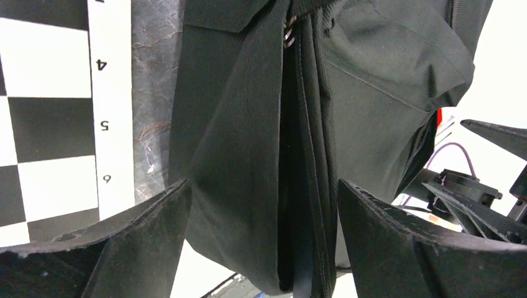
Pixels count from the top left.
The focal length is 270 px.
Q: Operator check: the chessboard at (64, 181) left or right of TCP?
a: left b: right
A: a
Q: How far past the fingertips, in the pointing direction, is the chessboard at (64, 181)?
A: 0.4 inches
